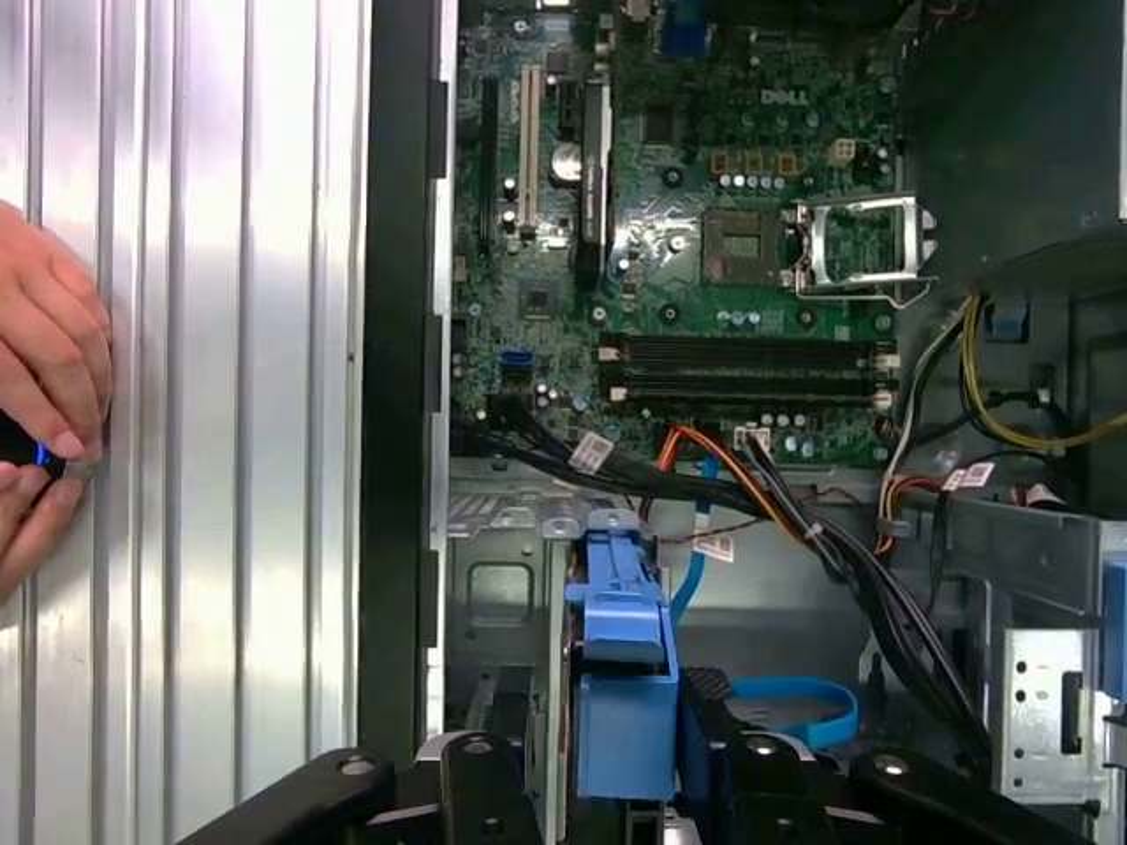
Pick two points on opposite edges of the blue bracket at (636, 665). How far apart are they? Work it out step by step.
Actual span ~ 1.8 cm
Edges: (588, 668), (677, 663)
Span in the image = sqrt((677 - 588)**2 + (668 - 663)**2) = 89 px
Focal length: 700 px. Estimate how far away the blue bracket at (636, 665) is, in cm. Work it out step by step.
Depth = focal length * actual span / span in the image = 700 * 1.8 / 89 = 14.2 cm
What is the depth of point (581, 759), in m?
0.14
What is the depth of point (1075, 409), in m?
0.39
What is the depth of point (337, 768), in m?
0.11
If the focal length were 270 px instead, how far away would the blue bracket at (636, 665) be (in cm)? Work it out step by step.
Depth = focal length * actual span / span in the image = 270 * 1.8 / 89 = 5.5 cm
